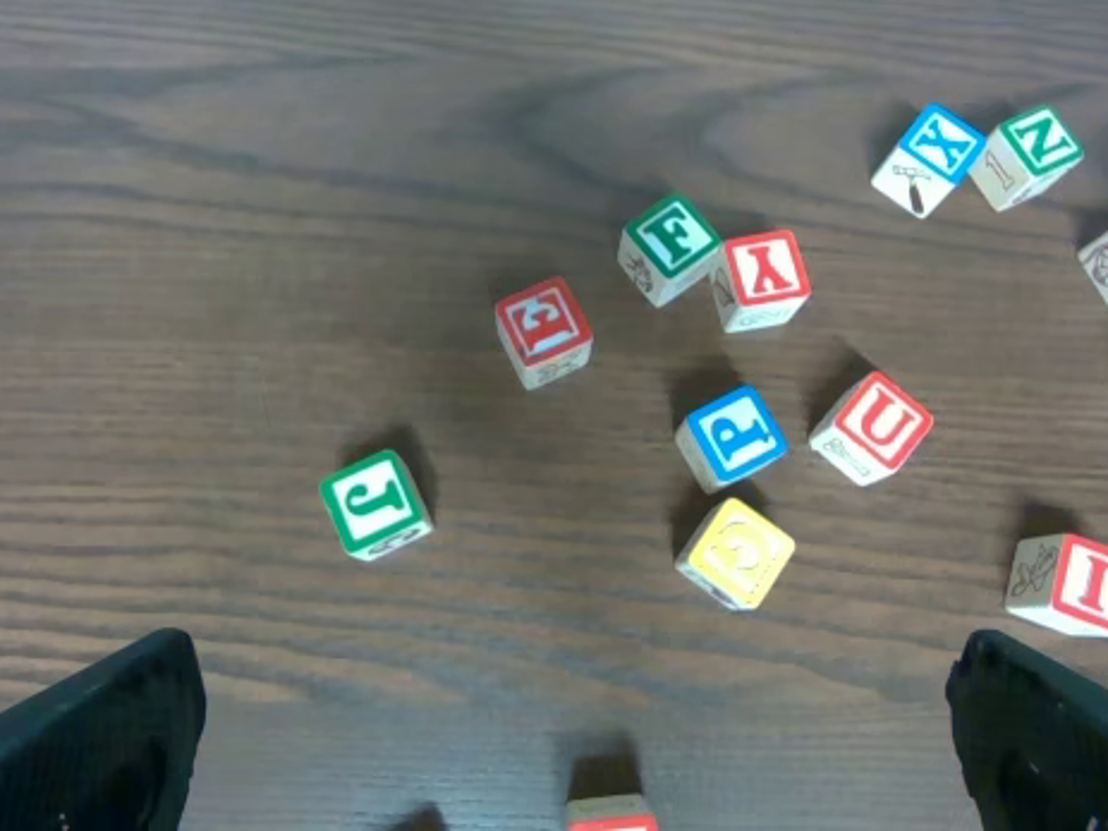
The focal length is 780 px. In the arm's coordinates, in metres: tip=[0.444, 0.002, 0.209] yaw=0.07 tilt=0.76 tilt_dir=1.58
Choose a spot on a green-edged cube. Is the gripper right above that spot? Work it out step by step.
Green-edged cube: at (381, 518)
Going straight down, the gripper lands at: (534, 654)
Offset right in the image ≈ -0.057 m
Offset up in the image ≈ 0.047 m
Image right, in the arm's axes = (cos(yaw), sin(yaw)) = (cos(0.07), sin(0.07)) = (0.998, 0.070)
Image up, in the arm's axes = (-sin(yaw), cos(yaw)) = (-0.070, 0.998)
Move = offset right × image right + offset up × image up = -0.057 × (0.998, 0.070) + 0.047 × (-0.070, 0.998) = (-0.060, 0.043) m
Goal = tip + move = (0.444, 0.002) + (-0.060, 0.043) = (0.384, 0.045) m
Distance to move = √((-0.060)² + 0.043²) = 0.074 m
Lined up (within 0.02 m)? 0.074 ≥ 0.02, so no
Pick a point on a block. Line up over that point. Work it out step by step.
Block: at (1073, 590)
Going straight down, the gripper lands at: (534, 654)
Offset right in the image ≈ 0.197 m
Offset up in the image ≈ 0.023 m
Image right, in the arm's axes = (cos(yaw), sin(yaw)) = (cos(0.07), sin(0.07)) = (0.998, 0.070)
Image up, in the arm's axes = (-sin(yaw), cos(yaw)) = (-0.070, 0.998)
Move = offset right × image right + offset up × image up = 0.197 × (0.998, 0.070) + 0.023 × (-0.070, 0.998) = (0.195, 0.037) m
Goal = tip + move = (0.444, 0.002) + (0.195, 0.037) = (0.639, 0.039) m
Distance to move = √(0.195² + 0.037²) = 0.198 m
Already lined up (within 0.02 m)? 0.198 ≥ 0.02, so no
